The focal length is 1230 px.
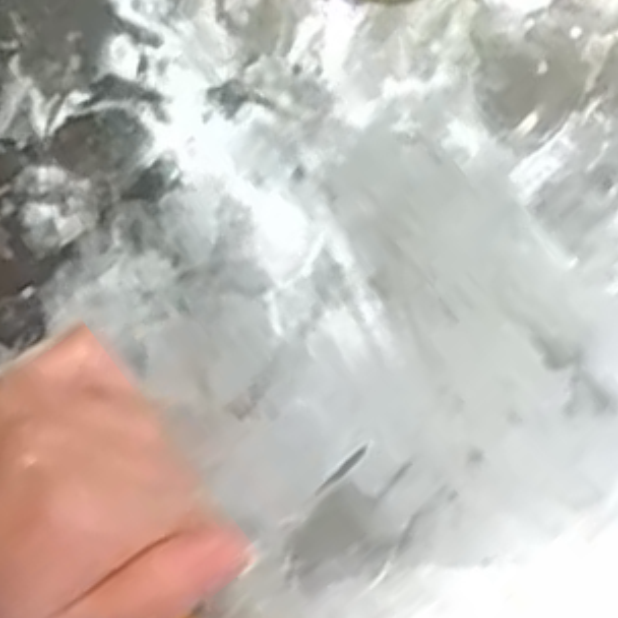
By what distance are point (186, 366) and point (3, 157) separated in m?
0.125

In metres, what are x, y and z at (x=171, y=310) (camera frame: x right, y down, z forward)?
(-0.051, 0.001, 0.458)

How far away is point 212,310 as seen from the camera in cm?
45.7

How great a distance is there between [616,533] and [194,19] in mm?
279

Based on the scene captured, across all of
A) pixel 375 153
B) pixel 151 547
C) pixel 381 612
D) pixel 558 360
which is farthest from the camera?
pixel 375 153

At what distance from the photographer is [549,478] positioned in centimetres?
41.8

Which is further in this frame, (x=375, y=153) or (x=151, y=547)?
(x=375, y=153)

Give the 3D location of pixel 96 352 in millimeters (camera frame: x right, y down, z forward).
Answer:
(-64, 13, 373)

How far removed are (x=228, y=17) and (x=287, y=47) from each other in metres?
0.030

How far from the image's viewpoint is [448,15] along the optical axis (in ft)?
1.720

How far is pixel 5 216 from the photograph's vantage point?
484mm

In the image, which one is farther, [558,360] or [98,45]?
[98,45]

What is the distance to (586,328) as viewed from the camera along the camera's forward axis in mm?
446

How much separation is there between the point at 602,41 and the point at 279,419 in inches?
8.44

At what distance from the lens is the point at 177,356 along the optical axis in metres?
0.447

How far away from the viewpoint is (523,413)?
431 mm

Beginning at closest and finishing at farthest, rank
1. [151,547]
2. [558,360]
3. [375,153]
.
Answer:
[151,547] → [558,360] → [375,153]

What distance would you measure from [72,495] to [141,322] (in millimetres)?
134

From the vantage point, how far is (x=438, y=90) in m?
0.505

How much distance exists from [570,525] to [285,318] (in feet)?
0.415

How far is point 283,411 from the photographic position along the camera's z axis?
0.434 meters

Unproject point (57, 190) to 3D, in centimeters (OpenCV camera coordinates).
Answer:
(-9.9, -4.7, 48.9)

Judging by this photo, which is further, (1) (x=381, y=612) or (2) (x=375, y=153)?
(2) (x=375, y=153)
